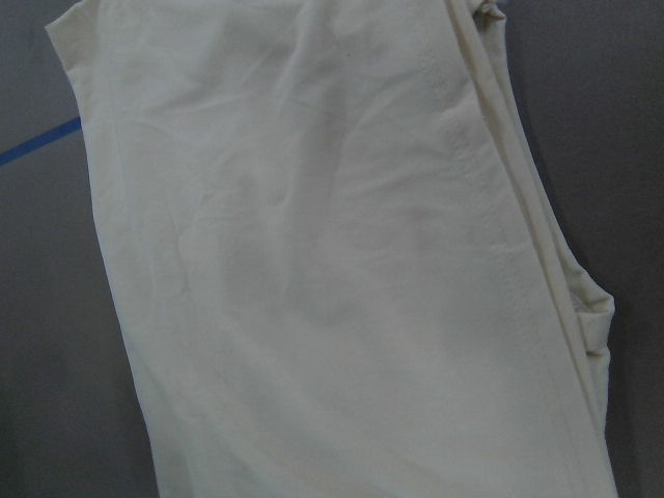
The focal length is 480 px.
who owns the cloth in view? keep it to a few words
Can't tell from the photo.

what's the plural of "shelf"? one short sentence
The plural of "shelf" is "shelves".

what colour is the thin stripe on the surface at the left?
The stripe is blue.

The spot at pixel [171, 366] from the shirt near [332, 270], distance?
0.131 meters

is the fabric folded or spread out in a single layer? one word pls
Folded

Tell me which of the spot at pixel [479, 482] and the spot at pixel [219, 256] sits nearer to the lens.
the spot at pixel [479, 482]

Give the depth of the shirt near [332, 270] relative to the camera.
0.282 meters

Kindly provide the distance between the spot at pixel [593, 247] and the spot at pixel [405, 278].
0.094 meters

